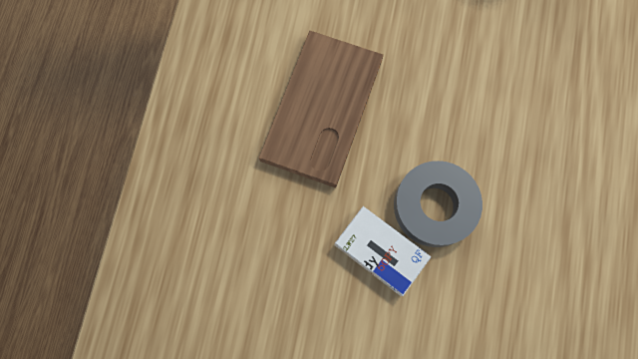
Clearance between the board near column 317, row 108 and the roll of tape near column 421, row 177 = 5 cm
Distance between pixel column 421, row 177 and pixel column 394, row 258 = 7 cm
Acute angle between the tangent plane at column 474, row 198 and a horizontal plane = 0 deg
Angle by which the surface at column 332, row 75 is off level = 0 deg
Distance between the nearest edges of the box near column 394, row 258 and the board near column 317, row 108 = 3 cm
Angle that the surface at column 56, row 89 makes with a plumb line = 90 deg
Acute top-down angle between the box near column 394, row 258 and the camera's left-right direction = 38 deg
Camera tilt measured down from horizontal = 77 deg
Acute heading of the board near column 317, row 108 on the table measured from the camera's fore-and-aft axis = 21 deg
